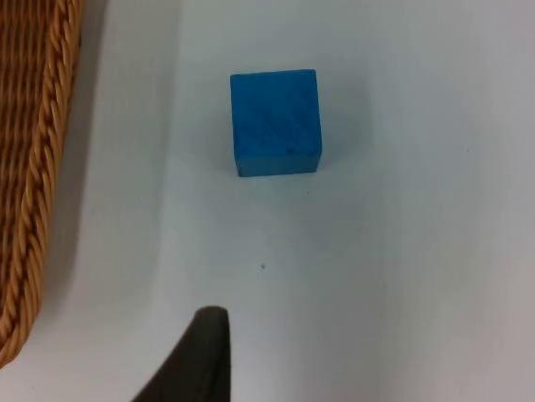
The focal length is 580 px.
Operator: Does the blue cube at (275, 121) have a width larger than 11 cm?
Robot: Nope
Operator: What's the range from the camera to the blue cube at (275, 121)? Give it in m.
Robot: 0.321 m
